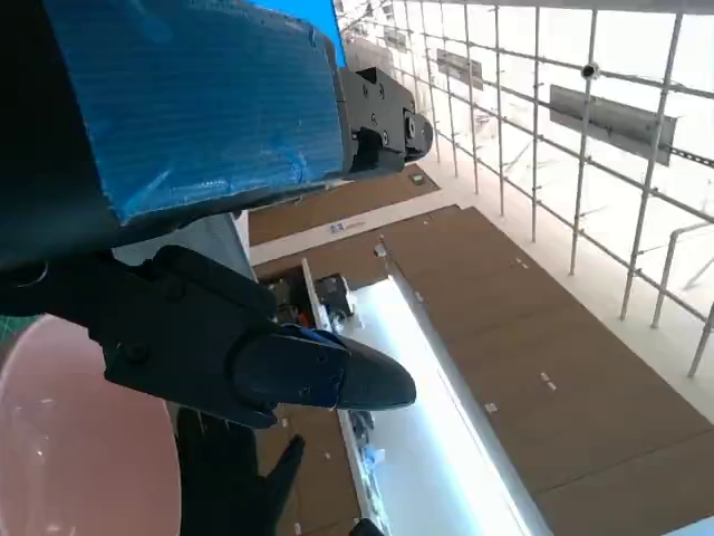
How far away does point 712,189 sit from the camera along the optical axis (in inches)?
99.43
